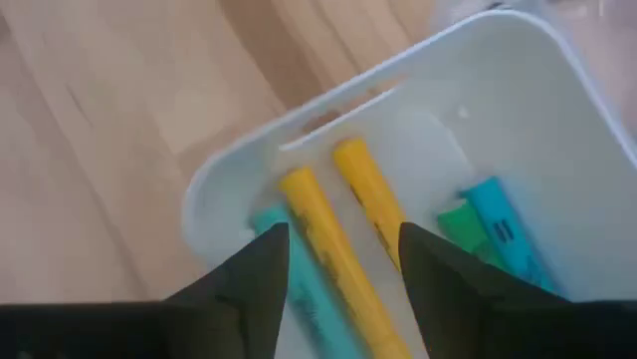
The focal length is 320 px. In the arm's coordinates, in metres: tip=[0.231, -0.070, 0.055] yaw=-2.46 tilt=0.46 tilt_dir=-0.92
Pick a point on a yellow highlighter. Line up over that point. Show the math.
Yellow highlighter: pixel (325, 235)
Where the gripper would land: (335, 229)
Gap right in the picture ≈ -0.005 m
Gap up in the picture ≈ -0.003 m
Picture right, in the arm's axes = (cos(yaw), sin(yaw)) = (cos(-2.46), sin(-2.46)) = (-0.777, -0.630)
Picture up, in the arm's axes = (-sin(yaw), cos(yaw)) = (0.630, -0.777)
Move = gap right × picture right + gap up × picture up = -0.005 × (-0.777, -0.630) + (-0.003) × (0.630, -0.777) = (0.002, 0.005) m
New position = tip + move = (0.231, -0.070) + (0.002, 0.005) = (0.233, -0.065) m
Length of the move = √(0.002² + 0.005²) = 0.005 m
Lined up before moving (within 0.02 m)? 0.005 < 0.02, so yes
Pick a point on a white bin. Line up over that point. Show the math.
White bin: pixel (470, 110)
Where the gripper would land: (335, 229)
Gap right in the picture ≈ 0.066 m
Gap up in the picture ≈ 0.060 m
Picture right, in the arm's axes = (cos(yaw), sin(yaw)) = (cos(-2.46), sin(-2.46)) = (-0.777, -0.630)
Picture up, in the arm's axes = (-sin(yaw), cos(yaw)) = (0.630, -0.777)
Move = gap right × picture right + gap up × picture up = 0.066 × (-0.777, -0.630) + 0.060 × (0.630, -0.777) = (-0.013, -0.088) m
New position = tip + move = (0.231, -0.070) + (-0.013, -0.088) = (0.218, -0.158) m
Length of the move = √((-0.013)² + (-0.088)²) = 0.089 m
Lined up before moving (within 0.02 m)? 0.089 ≥ 0.02, so no
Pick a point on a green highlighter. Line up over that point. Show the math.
Green highlighter: pixel (459, 219)
Where the gripper would land: (335, 229)
Gap right in the picture ≈ 0.061 m
Gap up in the picture ≈ 0.004 m
Picture right, in the arm's axes = (cos(yaw), sin(yaw)) = (cos(-2.46), sin(-2.46)) = (-0.777, -0.630)
Picture up, in the arm's axes = (-sin(yaw), cos(yaw)) = (0.630, -0.777)
Move = gap right × picture right + gap up × picture up = 0.061 × (-0.777, -0.630) + 0.004 × (0.630, -0.777) = (-0.045, -0.042) m
New position = tip + move = (0.231, -0.070) + (-0.045, -0.042) = (0.186, -0.112) m
Length of the move = √((-0.045)² + (-0.042)²) = 0.062 m
Lined up before moving (within 0.02 m)? 0.062 ≥ 0.02, so no
